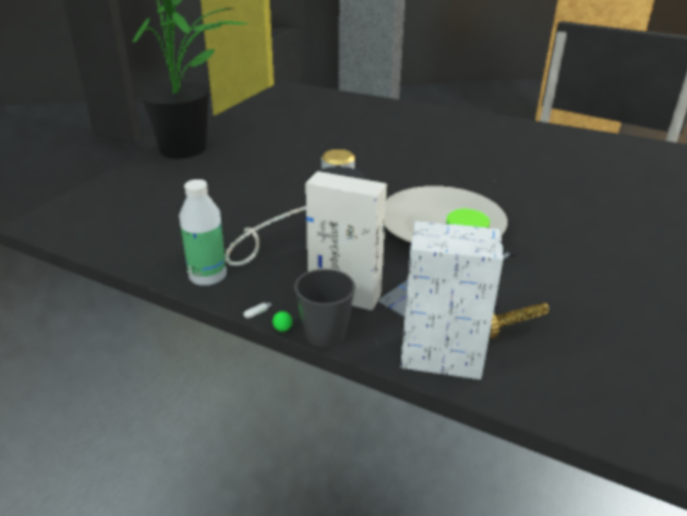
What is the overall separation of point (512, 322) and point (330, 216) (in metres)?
0.28

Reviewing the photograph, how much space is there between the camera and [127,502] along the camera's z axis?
1.41 meters

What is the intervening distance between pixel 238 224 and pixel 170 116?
328 mm

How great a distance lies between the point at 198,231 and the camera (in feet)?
2.75

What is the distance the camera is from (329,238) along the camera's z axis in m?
0.81

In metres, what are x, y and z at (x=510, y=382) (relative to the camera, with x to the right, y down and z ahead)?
(0.201, 0.150, 0.738)

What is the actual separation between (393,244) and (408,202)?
0.418 ft

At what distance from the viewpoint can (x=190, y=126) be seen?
1229 millimetres

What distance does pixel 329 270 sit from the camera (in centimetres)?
79.1

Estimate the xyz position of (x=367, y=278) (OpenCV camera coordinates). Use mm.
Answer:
(33, 28, 820)

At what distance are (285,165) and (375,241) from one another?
20.60 inches

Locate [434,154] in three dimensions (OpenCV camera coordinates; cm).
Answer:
(19.6, -22.5, 129.3)

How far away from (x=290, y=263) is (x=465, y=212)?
0.28 m

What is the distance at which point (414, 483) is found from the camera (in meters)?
1.47

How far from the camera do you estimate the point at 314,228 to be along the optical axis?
0.81m

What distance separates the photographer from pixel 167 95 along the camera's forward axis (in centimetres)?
122.0

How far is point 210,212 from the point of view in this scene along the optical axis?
2.757 feet

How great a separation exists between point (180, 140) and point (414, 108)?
0.62 meters
